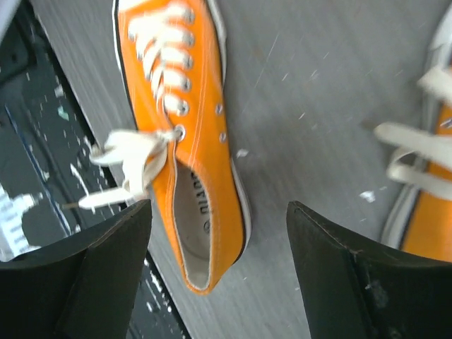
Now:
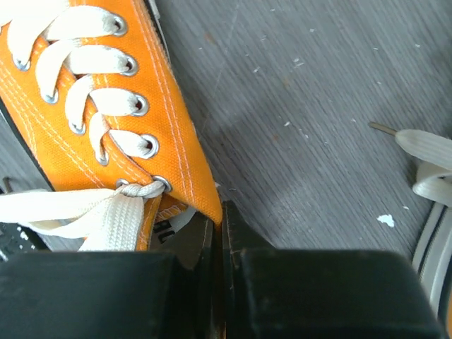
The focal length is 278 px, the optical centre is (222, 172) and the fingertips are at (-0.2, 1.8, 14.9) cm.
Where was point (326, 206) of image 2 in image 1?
[324, 179]
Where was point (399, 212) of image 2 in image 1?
[378, 191]
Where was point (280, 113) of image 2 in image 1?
[298, 108]
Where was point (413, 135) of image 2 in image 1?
[386, 127]
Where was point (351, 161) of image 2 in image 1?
[344, 148]
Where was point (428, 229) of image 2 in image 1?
[396, 205]
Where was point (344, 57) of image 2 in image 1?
[347, 74]
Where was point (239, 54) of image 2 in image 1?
[274, 65]
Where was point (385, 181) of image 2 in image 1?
[368, 167]
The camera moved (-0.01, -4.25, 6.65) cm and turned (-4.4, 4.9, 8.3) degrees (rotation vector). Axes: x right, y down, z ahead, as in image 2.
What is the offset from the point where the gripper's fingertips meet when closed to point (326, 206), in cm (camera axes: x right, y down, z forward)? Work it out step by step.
Same point in image 1: (324, 179)
Lens distortion: small
Corrected for the turn = (324, 179) rotated by (4.4, -4.9, -8.3) degrees = (297, 145)
Parallax in y = 145 − 206 = -61 px
Pixels from centre = 145 − 172 = -27 px
Depth = (focal length × move down − pixels from centre × move ahead) / parallax = (278 × (-4.25) − (-27) × 6.65) / (-61) = (-1181.5 − (-179.55)) / (-61) = -1001.95 / (-61) = 16.4 cm
Right of the camera = (x − centre x) × depth / focal length = (326 − 222) × 16.4 / 278 = 6.1 cm
Down from the camera = (y − centre y) × depth / focal length = (206 − 172) × 16.4 / 278 = 2.0 cm
Offset = (right, down, depth) − fingertips = (6.1, 2.0, 16.4) − (-0.2, 1.8, 14.9) = (6.3, 0.2, 1.5) cm
Between the fingers? no
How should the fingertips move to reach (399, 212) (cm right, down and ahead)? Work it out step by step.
Same point in image 1: (378, 191)
Lens distortion: small
Corrected for the turn = (378, 191) rotated by (4.4, -4.9, -8.3) degrees = (348, 149)
Parallax in y = 149 − 212 = -63 px
Pixels from centre = 149 − 172 = -23 px
Depth = (focal length × move down − pixels from centre × move ahead) / parallax = (278 × (-4.25) − (-23) × 6.65) / (-63) = (-1181.5 − (-152.95)) / (-63) = -1028.55 / (-63) = 16.3 cm
Right of the camera = (x − centre x) × depth / focal length = (399 − 222) × 16.3 / 278 = 10.4 cm
Down from the camera = (y − centre y) × depth / focal length = (212 − 172) × 16.3 / 278 = 2.3 cm
Offset = (right, down, depth) − fingertips = (10.4, 2.3, 16.3) − (-0.2, 1.8, 14.9) = (10.6, 0.5, 1.4) cm
Between the fingers? no
